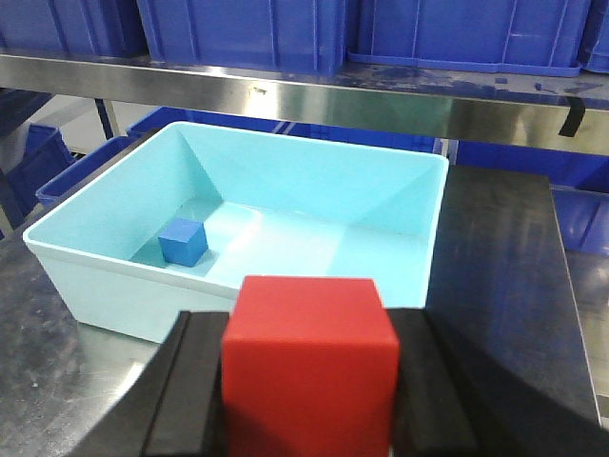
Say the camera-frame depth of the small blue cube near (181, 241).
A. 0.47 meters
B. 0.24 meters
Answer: A. 0.47 meters
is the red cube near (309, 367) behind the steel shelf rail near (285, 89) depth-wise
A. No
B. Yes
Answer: A. No
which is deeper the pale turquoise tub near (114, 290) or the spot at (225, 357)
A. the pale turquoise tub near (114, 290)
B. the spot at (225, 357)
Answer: A. the pale turquoise tub near (114, 290)
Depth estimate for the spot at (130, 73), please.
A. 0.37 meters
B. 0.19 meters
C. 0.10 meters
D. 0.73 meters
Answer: D. 0.73 meters
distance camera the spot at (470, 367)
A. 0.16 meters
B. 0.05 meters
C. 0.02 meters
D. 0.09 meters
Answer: D. 0.09 meters
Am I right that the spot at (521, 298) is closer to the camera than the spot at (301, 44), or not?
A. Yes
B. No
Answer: A. Yes
